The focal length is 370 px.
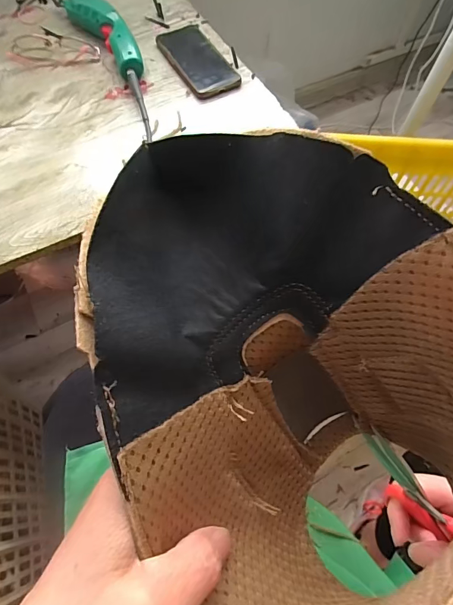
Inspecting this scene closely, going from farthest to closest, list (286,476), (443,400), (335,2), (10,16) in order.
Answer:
1. (335,2)
2. (10,16)
3. (286,476)
4. (443,400)

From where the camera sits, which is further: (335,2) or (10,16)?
(335,2)

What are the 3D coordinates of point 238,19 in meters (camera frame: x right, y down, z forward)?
(0.033, -0.794, 1.048)

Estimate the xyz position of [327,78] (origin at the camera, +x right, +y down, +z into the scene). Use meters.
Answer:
(0.389, -0.856, 1.431)

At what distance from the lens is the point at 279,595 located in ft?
0.57

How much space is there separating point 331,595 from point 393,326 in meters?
0.14

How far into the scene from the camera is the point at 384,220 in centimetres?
16.0

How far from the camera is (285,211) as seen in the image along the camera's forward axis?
0.18 m

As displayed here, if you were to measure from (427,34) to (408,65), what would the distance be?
0.350ft

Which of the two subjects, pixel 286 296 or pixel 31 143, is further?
pixel 31 143

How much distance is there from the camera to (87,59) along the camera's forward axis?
59.5 centimetres

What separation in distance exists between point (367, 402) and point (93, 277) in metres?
0.15

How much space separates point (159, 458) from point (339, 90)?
1.66 meters

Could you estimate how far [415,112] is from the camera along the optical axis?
83.6 cm

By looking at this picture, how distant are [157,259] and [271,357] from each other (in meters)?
0.08

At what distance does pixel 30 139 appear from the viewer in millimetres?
524

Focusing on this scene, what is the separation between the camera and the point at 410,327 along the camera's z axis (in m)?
0.17

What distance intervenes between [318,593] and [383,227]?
0.18m

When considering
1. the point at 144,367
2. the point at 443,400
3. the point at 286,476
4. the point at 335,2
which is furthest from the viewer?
the point at 335,2

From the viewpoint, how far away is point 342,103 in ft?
4.74

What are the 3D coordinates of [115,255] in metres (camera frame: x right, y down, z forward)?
(-0.050, -0.021, 0.168)

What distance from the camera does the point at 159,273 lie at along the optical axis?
0.615 ft

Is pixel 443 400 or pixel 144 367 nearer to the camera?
pixel 144 367
